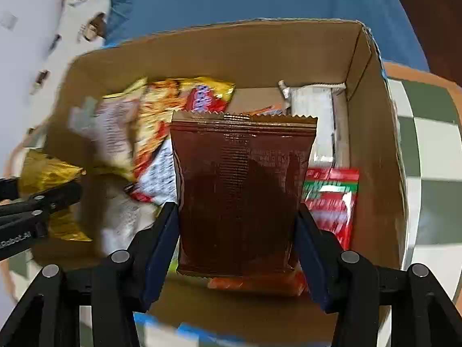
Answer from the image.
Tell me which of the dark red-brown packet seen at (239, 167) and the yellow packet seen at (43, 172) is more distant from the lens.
the yellow packet

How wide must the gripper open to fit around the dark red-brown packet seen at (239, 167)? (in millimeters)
55 mm

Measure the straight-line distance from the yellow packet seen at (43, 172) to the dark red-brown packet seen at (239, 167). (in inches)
6.9 in

